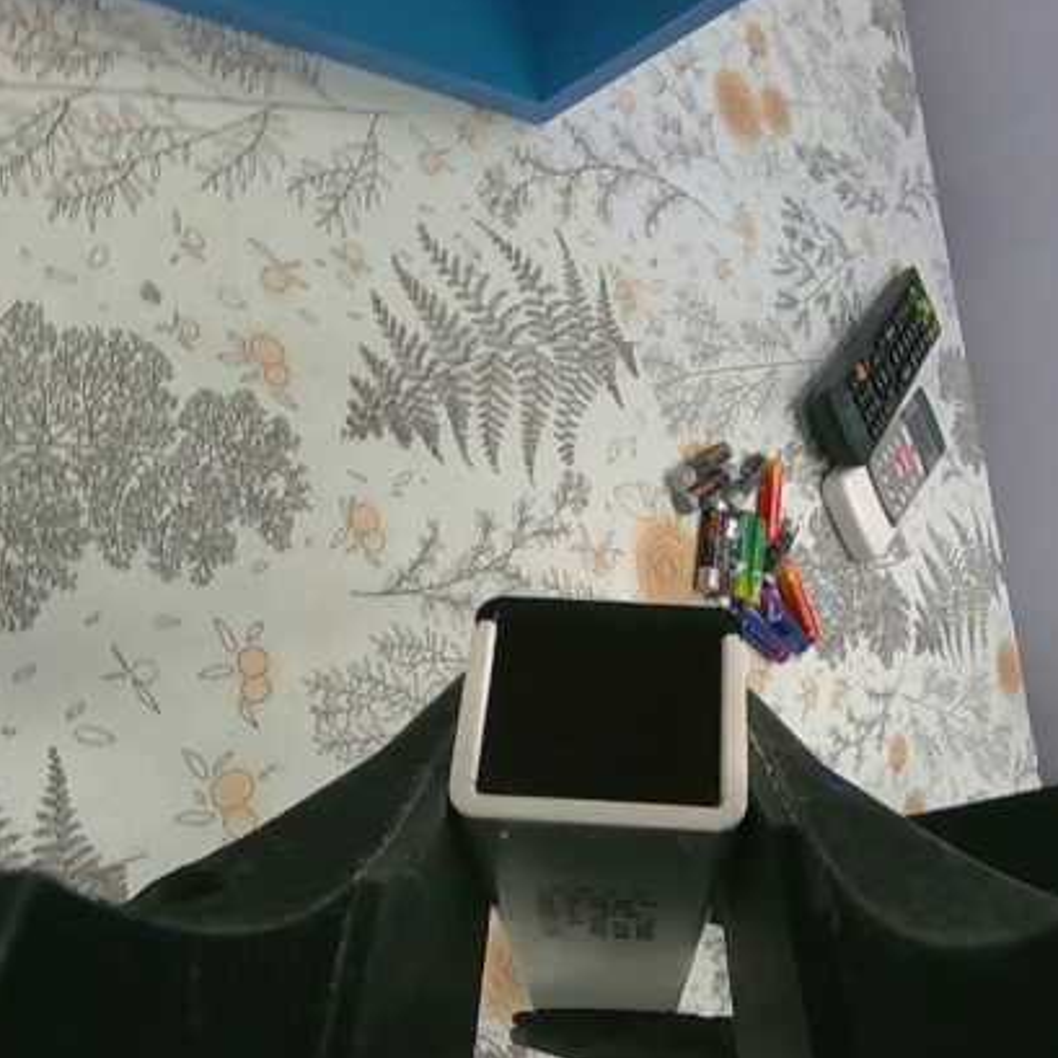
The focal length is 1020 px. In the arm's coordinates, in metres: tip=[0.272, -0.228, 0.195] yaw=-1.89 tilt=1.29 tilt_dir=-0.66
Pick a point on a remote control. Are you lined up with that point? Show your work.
Remote control: at (870, 497)
Where the gripper would land, going straight down: (100, 758)
Error right in the picture ≈ 0.370 m
Error up in the picture ≈ 0.160 m
Picture right, in the arm's axes = (cos(yaw), sin(yaw)) = (cos(-1.89), sin(-1.89)) = (-0.314, -0.949)
Picture up, in the arm's axes = (-sin(yaw), cos(yaw)) = (0.949, -0.314)
Move = error right · picture right + error up · picture up = 0.370 · (-0.314, -0.949) + 0.160 · (0.949, -0.314) = (0.036, -0.401) m
Goal = tip + move = (0.272, -0.228) + (0.036, -0.401) = (0.308, -0.629) m
Length of the move = √(0.036² + (-0.401)²) = 0.403 m
Lined up (within 0.02 m)? 0.403 ≥ 0.02, so no
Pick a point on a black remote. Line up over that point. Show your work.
Black remote: at (857, 394)
Where the gripper would land, going straight down: (100, 758)
Error right in the picture ≈ 0.344 m
Error up in the picture ≈ 0.208 m
Picture right, in the arm's axes = (cos(yaw), sin(yaw)) = (cos(-1.89), sin(-1.89)) = (-0.314, -0.949)
Picture up, in the arm's axes = (-sin(yaw), cos(yaw)) = (0.949, -0.314)
Move = error right · picture right + error up · picture up = 0.344 · (-0.314, -0.949) + 0.208 · (0.949, -0.314) = (0.089, -0.392) m
Goal = tip + move = (0.272, -0.228) + (0.089, -0.392) = (0.361, -0.620) m
Length of the move = √(0.089² + (-0.392)²) = 0.402 m
Already lined up (within 0.02 m)? 0.402 ≥ 0.02, so no
